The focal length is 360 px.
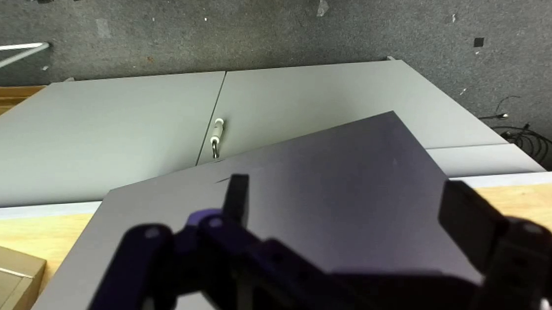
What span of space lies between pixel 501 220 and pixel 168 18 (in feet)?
4.513

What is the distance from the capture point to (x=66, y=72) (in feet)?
4.682

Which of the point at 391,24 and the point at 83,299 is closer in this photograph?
the point at 83,299

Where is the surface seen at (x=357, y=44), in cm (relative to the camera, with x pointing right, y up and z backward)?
(30.3, 41.3, -135.8)

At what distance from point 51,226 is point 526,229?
652mm

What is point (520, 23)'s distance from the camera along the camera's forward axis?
1.331m

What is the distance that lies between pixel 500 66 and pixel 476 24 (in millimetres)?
210

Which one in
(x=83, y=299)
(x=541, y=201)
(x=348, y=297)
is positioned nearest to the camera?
(x=348, y=297)

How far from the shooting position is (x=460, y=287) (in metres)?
0.092

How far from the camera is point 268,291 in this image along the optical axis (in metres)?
0.086

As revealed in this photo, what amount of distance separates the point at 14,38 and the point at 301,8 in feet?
3.575

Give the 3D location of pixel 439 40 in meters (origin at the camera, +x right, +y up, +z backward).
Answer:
(0.608, 0.425, -1.356)

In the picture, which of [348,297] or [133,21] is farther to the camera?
[133,21]

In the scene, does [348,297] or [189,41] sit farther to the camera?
[189,41]

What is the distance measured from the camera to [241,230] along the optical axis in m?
0.113

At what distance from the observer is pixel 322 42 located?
1353 millimetres

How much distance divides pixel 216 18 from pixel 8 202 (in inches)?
36.49

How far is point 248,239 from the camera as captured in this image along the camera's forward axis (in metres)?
0.104

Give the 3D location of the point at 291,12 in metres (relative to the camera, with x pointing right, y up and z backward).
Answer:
(0.054, 0.512, -1.297)

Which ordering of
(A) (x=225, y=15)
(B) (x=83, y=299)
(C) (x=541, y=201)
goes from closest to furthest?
(B) (x=83, y=299) → (C) (x=541, y=201) → (A) (x=225, y=15)

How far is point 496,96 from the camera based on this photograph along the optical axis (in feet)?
4.834

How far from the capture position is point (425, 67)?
1.406 m

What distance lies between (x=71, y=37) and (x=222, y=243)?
1535 mm
